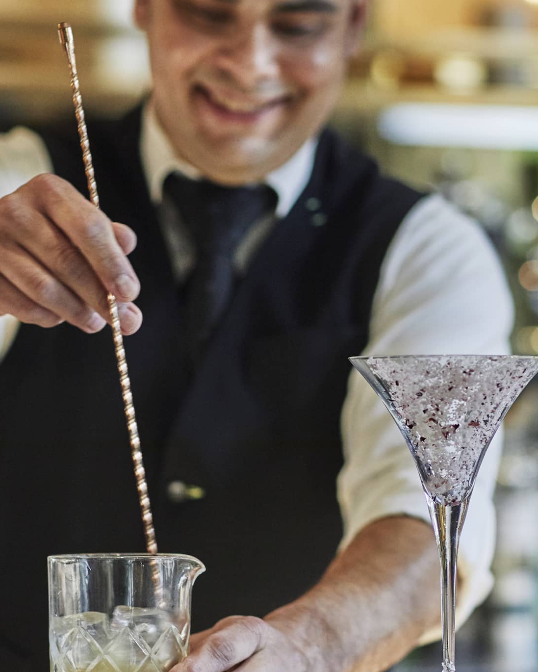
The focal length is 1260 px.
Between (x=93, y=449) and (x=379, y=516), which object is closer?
(x=379, y=516)

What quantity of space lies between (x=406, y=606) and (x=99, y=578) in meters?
0.52

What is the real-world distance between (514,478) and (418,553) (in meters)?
1.44

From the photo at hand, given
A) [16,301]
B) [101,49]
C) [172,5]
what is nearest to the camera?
[16,301]

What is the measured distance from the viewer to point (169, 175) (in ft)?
5.59

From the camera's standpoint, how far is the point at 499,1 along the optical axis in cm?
270

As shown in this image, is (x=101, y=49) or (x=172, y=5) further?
(x=101, y=49)

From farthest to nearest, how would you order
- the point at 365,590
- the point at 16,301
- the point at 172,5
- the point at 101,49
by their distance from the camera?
the point at 101,49
the point at 172,5
the point at 365,590
the point at 16,301

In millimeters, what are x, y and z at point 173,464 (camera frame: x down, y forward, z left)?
(160, 1568, 118)

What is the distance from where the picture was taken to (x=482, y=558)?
1.39 meters

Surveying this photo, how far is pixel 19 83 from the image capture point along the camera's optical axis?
2515mm

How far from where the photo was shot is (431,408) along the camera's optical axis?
833 mm

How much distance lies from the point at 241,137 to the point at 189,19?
0.51 ft

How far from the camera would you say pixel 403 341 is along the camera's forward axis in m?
1.57

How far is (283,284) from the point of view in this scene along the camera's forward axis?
5.52 ft

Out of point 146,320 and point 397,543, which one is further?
point 146,320

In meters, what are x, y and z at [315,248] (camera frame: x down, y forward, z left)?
(-0.12, 1.71, -0.06)

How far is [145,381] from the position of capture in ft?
5.37

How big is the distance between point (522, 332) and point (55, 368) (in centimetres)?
137

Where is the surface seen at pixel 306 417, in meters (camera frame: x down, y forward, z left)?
(0.11, 1.64, -0.05)

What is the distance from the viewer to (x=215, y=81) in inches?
62.0

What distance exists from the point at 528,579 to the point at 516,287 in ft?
2.08

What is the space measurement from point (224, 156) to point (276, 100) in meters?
0.10
